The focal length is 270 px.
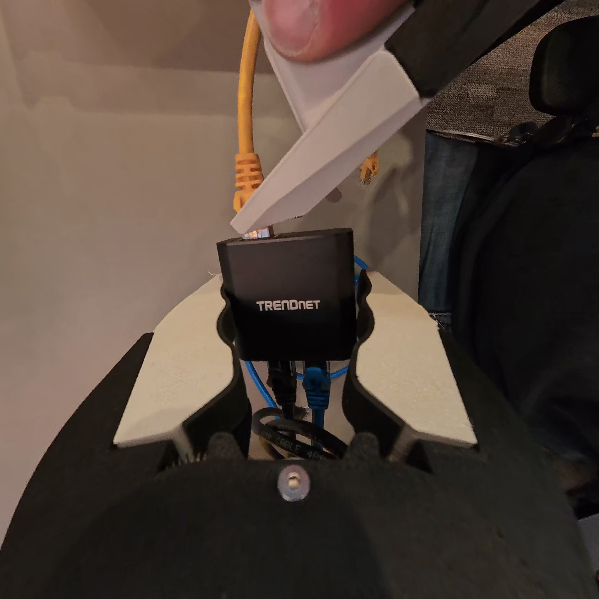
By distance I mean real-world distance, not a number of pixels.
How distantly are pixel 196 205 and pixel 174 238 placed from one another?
0.127 feet

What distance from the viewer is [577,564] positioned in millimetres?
44

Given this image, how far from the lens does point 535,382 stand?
26.2 centimetres

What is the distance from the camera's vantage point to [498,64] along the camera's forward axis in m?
1.000

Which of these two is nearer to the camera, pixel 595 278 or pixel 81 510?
pixel 81 510

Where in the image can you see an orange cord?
(247,112)

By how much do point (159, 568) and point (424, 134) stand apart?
36.5 centimetres

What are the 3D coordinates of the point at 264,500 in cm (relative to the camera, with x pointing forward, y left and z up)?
(4.7, 0.6, -3.5)

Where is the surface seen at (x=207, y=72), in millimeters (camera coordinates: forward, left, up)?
(238, 83, 205)

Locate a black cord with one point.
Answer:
(282, 387)

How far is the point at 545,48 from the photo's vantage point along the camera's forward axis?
0.793 ft

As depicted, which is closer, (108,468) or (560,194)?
(108,468)

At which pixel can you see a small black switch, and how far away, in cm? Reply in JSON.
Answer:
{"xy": [287, 297], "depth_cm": 10.3}

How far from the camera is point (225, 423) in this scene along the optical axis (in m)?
0.072

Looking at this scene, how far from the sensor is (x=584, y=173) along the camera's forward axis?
0.223 metres

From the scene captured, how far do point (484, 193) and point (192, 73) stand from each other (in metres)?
0.337

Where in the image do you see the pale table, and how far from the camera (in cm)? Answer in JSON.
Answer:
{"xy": [78, 217], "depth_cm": 24.0}

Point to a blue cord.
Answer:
[317,389]

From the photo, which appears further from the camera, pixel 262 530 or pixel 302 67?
pixel 302 67

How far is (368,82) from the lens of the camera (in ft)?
0.197

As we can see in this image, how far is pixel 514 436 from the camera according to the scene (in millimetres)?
61

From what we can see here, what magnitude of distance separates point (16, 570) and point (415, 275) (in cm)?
34.0
